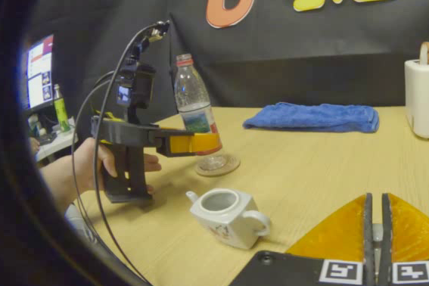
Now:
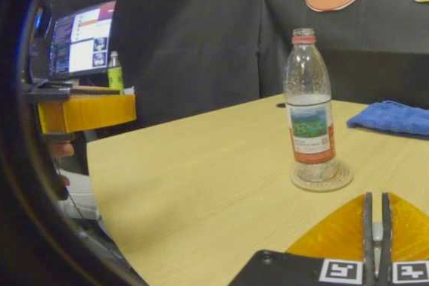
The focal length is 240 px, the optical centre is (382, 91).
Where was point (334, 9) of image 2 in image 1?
[230, 24]
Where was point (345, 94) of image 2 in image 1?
[244, 100]
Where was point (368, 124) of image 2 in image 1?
[258, 124]
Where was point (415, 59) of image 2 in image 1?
[297, 63]
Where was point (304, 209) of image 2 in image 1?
[205, 188]
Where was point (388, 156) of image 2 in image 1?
[270, 147]
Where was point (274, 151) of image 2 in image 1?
hidden
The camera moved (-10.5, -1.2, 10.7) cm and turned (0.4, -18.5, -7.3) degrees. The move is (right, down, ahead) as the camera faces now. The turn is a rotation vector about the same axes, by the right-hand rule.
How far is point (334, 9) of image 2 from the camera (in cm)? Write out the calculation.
In image 1: (230, 24)
Lens distortion: too large to triangulate
Depth ≈ 79.1 cm
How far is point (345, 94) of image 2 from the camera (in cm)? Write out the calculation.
In image 1: (244, 100)
Lens distortion: too large to triangulate
Depth ≈ 80.9 cm
